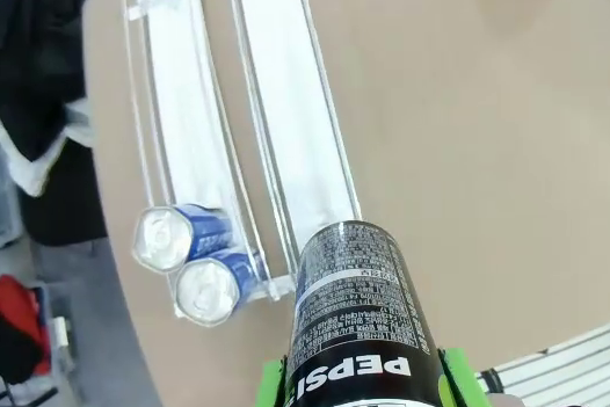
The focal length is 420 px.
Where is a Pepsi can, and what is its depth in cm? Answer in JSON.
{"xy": [215, 283], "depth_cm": 30.2}
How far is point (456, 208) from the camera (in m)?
0.450
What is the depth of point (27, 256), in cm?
130.2
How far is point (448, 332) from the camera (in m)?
0.459
